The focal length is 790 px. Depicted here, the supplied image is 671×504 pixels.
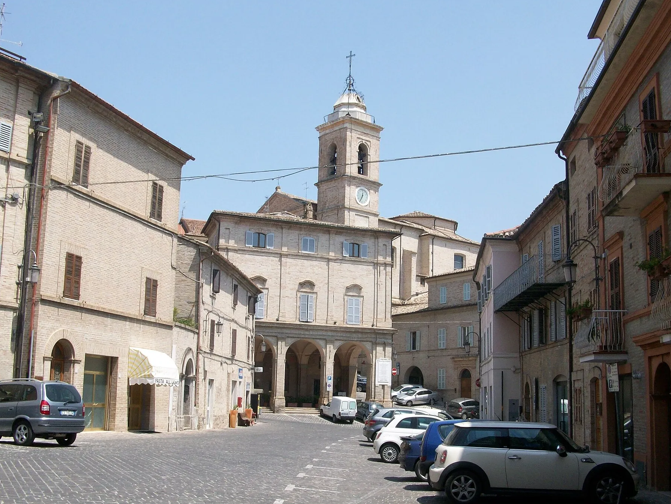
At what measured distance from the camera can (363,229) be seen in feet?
205

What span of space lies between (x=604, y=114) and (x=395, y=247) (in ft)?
190

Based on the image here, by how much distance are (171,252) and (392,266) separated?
35.3 metres

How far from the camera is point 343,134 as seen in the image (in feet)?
227

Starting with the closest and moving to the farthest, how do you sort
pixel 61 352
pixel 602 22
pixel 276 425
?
pixel 602 22
pixel 61 352
pixel 276 425

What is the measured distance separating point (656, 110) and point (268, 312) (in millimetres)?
46088

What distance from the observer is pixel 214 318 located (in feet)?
128

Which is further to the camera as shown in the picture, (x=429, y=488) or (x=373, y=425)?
(x=373, y=425)

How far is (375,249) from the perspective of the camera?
62.9m

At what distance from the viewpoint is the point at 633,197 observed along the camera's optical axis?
50.6 feet

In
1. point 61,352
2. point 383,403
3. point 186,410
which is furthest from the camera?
point 383,403

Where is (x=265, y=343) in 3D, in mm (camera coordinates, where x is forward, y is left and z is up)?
(62652, 5519, -7232)

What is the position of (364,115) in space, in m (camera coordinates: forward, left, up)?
(71.31, -2.61, 12.29)

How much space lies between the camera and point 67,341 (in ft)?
84.3

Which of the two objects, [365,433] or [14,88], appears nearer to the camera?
[14,88]

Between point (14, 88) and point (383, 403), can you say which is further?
point (383, 403)

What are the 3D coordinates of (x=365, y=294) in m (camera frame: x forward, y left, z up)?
(62.16, -2.36, -3.30)

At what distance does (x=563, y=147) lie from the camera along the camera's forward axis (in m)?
25.2

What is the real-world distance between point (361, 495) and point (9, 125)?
16126mm

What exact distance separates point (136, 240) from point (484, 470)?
66.8ft

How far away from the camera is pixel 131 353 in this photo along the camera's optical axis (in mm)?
29171

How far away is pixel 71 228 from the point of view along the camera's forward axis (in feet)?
86.3

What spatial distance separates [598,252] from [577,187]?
3.89 m
